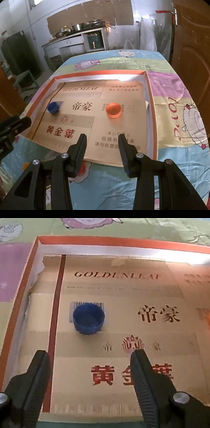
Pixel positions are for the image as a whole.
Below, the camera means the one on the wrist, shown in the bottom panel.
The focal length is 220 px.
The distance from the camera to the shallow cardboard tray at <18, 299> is eight inches.
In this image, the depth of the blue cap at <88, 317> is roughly eight inches.
